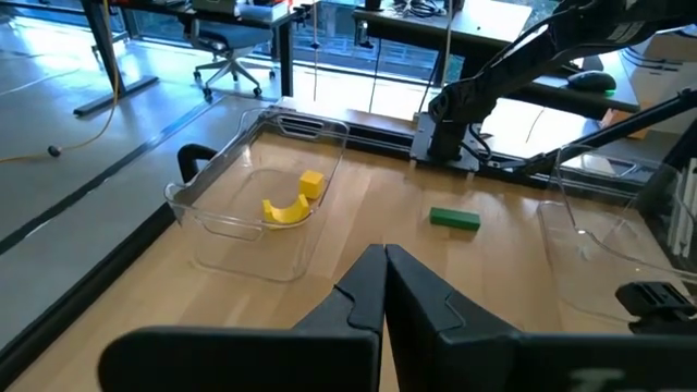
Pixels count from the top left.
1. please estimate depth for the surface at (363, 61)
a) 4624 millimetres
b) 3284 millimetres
b) 3284 millimetres
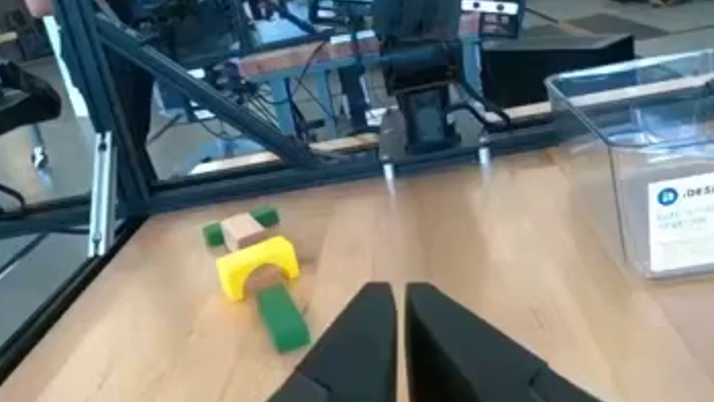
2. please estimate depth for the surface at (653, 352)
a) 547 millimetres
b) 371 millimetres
b) 371 millimetres
